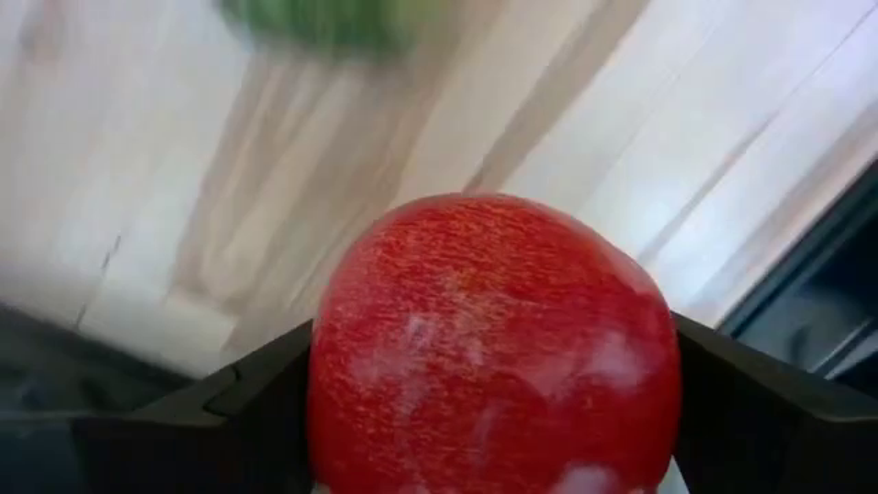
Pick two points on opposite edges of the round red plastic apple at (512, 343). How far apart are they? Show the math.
Physical span ≈ 6.4 cm
Opposite edges: (312, 343), (677, 343)
Span in the image = 677 - 312 = 365 px
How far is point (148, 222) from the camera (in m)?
0.15
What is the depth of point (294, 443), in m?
0.08
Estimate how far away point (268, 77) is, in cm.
14.2
